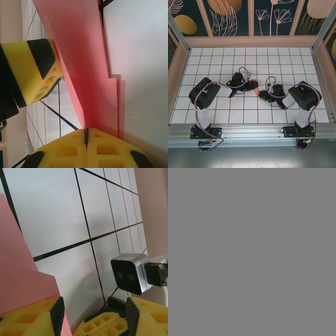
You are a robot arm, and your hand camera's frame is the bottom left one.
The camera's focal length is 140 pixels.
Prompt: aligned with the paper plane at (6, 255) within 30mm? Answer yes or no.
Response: no

